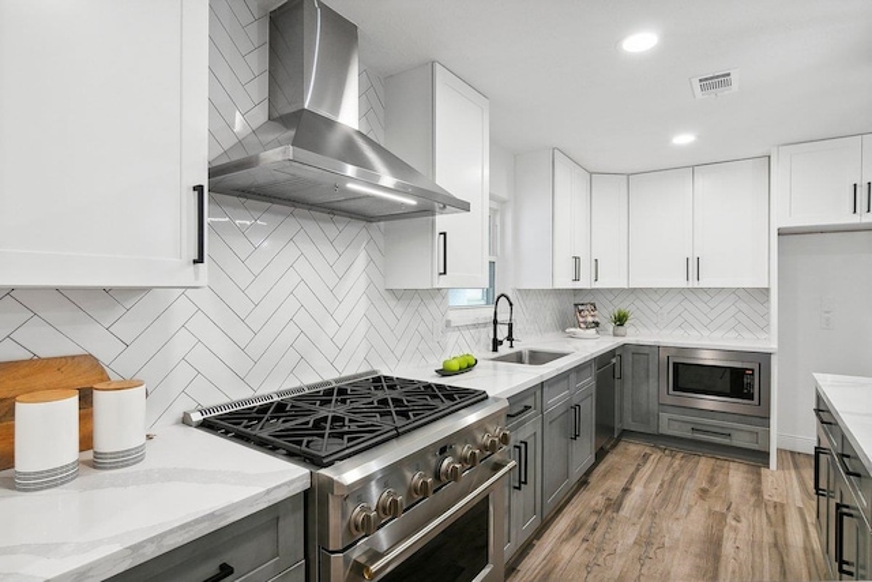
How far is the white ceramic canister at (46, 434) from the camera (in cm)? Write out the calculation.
Edge pixels: (46, 390), (46, 489)
Real span ≈ 21.7 cm
Span in the image = 489 − 390 = 99 px
Focal length ≈ 450 px
Distance = focal length × real span ÷ span in the image = 450 × 21.7 ÷ 99 = 98.6 cm
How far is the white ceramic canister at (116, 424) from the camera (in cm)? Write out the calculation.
Edge pixels: (118, 380), (118, 468)
Real span ≈ 22.0 cm
Span in the image = 468 − 380 = 88 px
Distance = focal length × real span ÷ span in the image = 450 × 22.0 ÷ 88 = 112.5 cm
